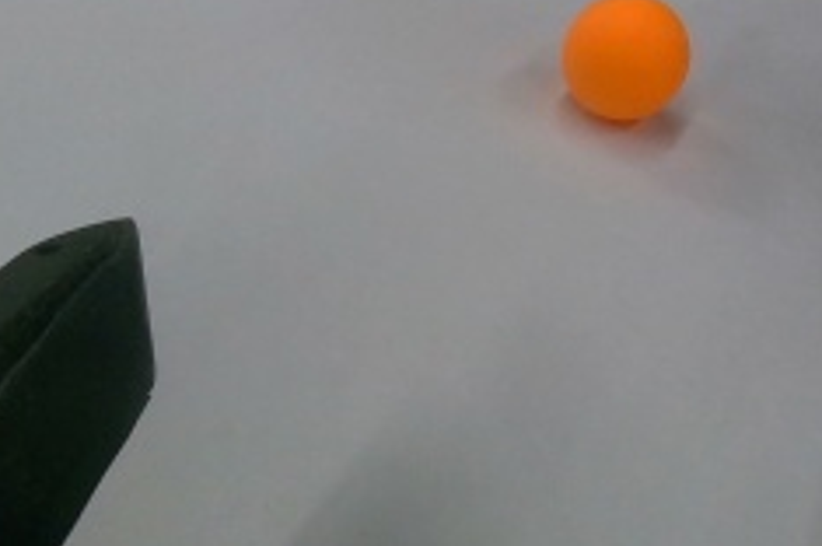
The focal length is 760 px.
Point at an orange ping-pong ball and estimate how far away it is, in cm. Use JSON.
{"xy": [627, 47], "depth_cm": 22.7}
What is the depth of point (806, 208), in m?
0.229
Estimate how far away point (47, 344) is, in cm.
6.4
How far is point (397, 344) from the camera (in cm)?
17.4
